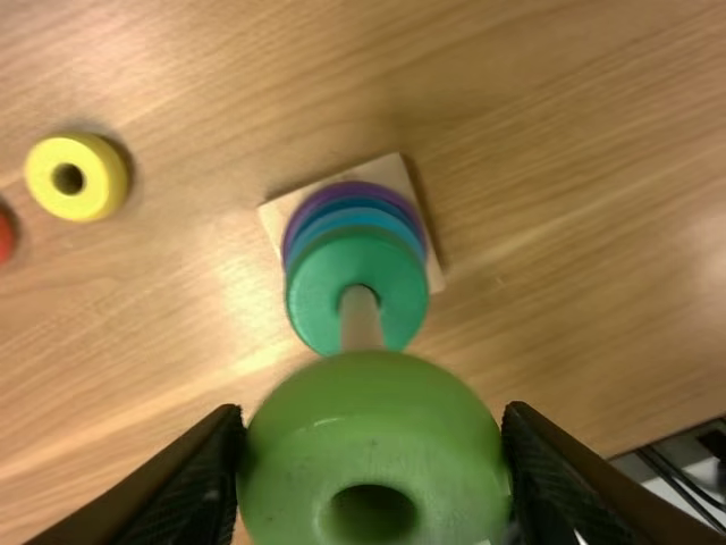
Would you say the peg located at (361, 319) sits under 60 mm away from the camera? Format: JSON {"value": false}
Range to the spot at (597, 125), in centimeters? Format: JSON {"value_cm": 25.5}
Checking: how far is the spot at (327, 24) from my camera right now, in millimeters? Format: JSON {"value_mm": 234}
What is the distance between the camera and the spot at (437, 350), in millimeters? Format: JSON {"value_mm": 293}
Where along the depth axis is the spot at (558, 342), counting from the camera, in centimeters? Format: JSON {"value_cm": 29.5}
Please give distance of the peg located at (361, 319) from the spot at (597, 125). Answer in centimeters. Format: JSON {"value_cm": 20.1}
